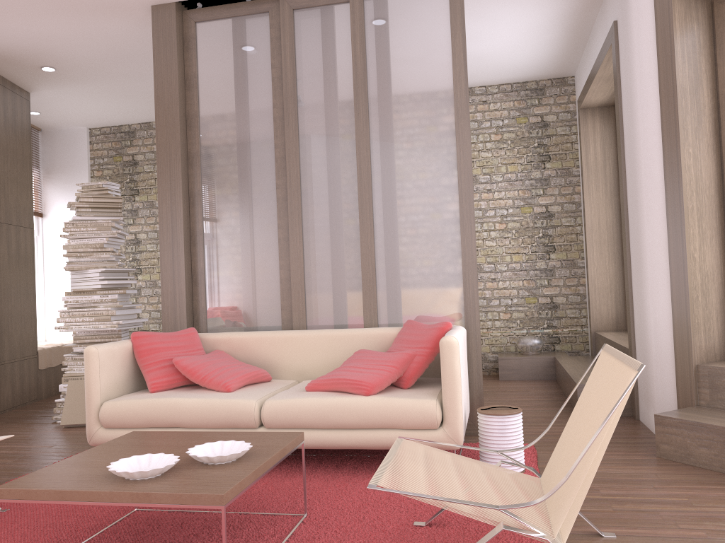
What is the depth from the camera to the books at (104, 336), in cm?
554.6
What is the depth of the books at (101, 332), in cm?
554.8
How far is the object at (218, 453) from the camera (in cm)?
240.2
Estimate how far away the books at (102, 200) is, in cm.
562.4
